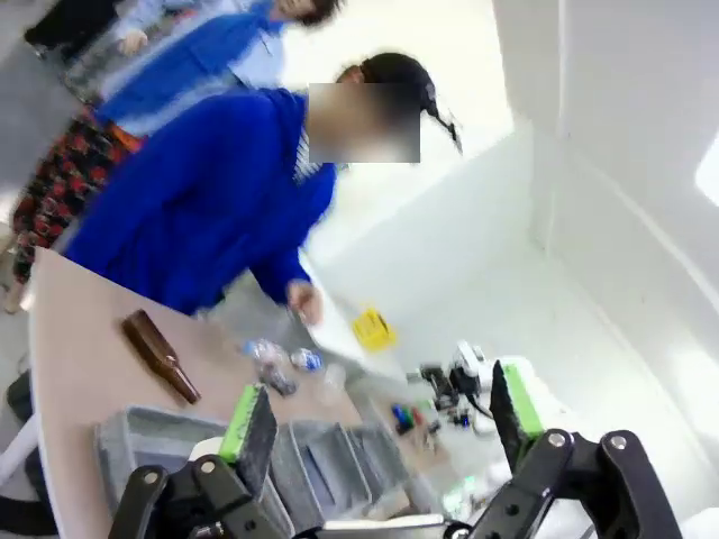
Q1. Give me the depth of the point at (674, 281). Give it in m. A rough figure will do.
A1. 2.04 m

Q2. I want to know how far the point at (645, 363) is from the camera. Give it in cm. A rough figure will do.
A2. 306 cm

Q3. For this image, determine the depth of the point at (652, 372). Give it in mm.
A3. 2988 mm

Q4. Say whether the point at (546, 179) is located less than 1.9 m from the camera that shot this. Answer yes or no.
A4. no

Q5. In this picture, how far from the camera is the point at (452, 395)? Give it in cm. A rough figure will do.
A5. 96 cm

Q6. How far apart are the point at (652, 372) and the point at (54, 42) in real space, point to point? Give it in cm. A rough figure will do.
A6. 571 cm

